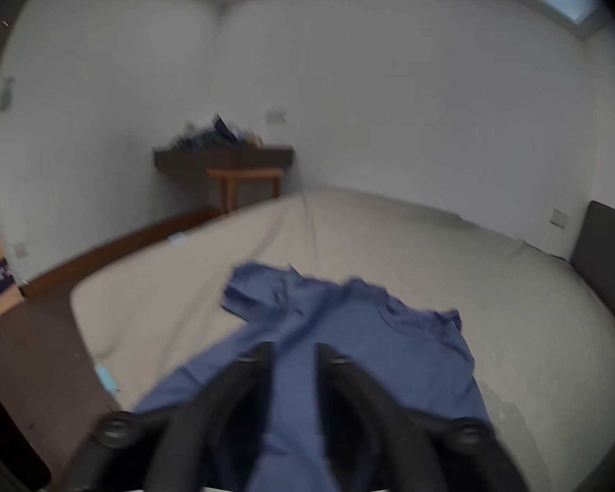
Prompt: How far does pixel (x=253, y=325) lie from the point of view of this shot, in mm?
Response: That's 288 mm.

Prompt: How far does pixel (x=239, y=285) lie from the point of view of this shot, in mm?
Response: That's 357 mm.

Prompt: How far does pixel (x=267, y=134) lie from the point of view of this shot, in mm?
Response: That's 1516 mm.

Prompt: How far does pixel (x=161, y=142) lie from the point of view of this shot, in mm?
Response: That's 1403 mm.

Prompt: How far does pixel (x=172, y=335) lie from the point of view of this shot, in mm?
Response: That's 253 mm.

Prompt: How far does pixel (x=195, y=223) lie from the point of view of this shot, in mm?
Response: That's 1832 mm.

